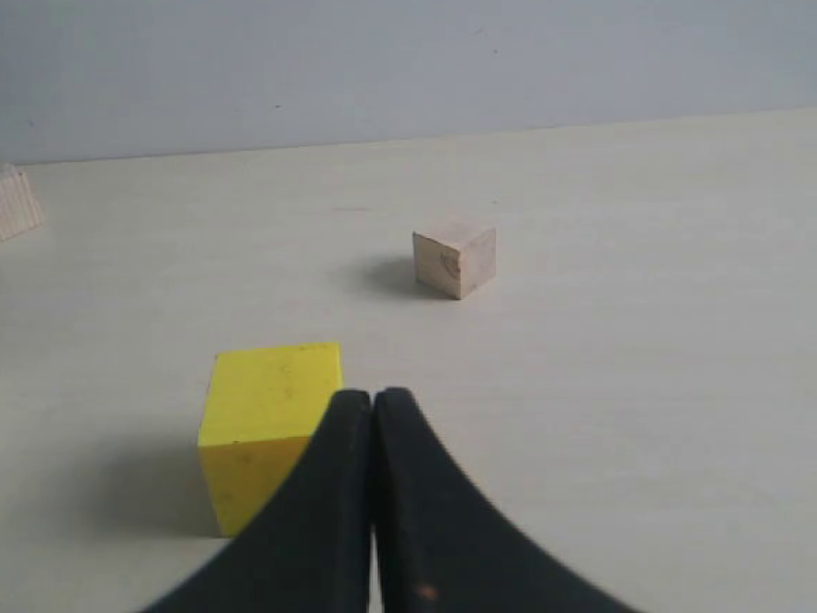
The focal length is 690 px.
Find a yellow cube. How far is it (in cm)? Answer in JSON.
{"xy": [271, 393], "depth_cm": 31.1}
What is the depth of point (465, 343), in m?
0.420
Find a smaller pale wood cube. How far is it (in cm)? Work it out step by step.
Pixel: (452, 252)
Opposite edges: (414, 258), (495, 258)
Apparent size = 495 - 414 = 81 px
Physical size ≈ 5.3 cm
Depth = focal length * physical size / apparent size = 690 * 5.3 / 81 = 45.1 cm
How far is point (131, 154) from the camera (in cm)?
71.5
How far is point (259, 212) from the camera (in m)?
0.588
